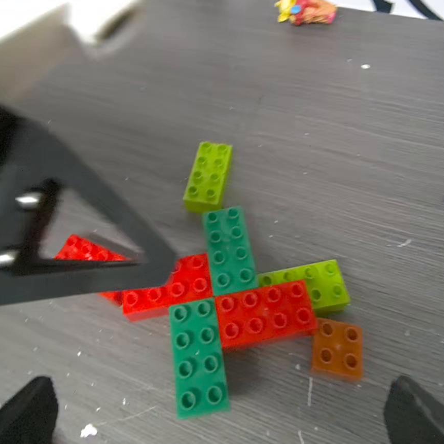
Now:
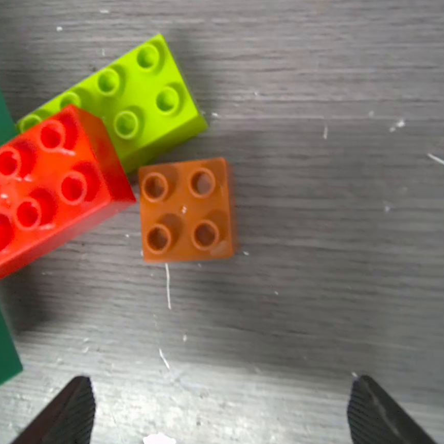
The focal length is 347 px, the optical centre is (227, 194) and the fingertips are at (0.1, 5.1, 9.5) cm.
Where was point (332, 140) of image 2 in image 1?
[410, 337]
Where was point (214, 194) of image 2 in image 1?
[357, 342]
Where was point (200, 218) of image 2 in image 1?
[349, 352]
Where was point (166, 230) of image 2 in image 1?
[331, 352]
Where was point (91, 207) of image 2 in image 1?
[310, 327]
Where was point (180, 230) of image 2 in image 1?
[337, 355]
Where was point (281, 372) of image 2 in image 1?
out of view
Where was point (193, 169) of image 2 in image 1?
[348, 326]
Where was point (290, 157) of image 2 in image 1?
[387, 339]
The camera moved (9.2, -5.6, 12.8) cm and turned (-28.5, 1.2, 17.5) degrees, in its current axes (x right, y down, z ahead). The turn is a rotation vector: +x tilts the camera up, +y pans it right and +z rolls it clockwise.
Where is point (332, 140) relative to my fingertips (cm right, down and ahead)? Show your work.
In image 1: (410, 337)
Lens distortion: small
With the camera's turn undone = (410, 337) rotated by (28.5, -1.2, -17.5) degrees = (402, 102)
Disparity in x = 402 - 332 = 70 px
Pixels from centre = 402 - 227 = 175 px
Depth = (focal length * move right - pixels from centre * move ahead) / disparity = (347 * 9.2 - 175 * 12.8) / 70 = (3192.4 - 2240) / 70 = 952.4 / 70 = 13.6 cm
Right of the camera = (x - centre x) * depth / focal length = (332 - 227) * 13.6 / 347 = 4.1 cm
Down from the camera = (y - centre y) * depth / focal length = (140 - 194) * 13.6 / 347 = -2.1 cm
Offset = (right, down, depth) - fingertips = (4.1, -2.1, 13.6) - (0.1, 5.1, 9.5) = (4.0, -7.2, 4.1) cm
Is that point where the fingertips would close? no
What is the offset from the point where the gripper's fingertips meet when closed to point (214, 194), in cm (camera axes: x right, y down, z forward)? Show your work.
In image 1: (357, 342)
Lens distortion: small
With the camera's turn undone = (357, 342) rotated by (28.5, -1.2, -17.5) degrees = (353, 122)
Disparity in x = 353 - 214 = 139 px
Pixels from centre = 353 - 227 = 126 px
Depth = (focal length * move right - pixels from centre * move ahead) / disparity = (347 * 9.2 - 126 * 12.8) / 139 = (3192.4 - 1612.8) / 139 = 1579.6 / 139 = 11.4 cm
Right of the camera = (x - centre x) * depth / focal length = (214 - 227) * 11.4 / 347 = -0.4 cm
Down from the camera = (y - centre y) * depth / focal length = (194 - 194) * 11.4 / 347 = 0.0 cm
Offset = (right, down, depth) - fingertips = (-0.4, 0.0, 11.4) - (0.1, 5.1, 9.5) = (-0.5, -5.1, 1.9) cm
Is that point where the fingertips would close? no
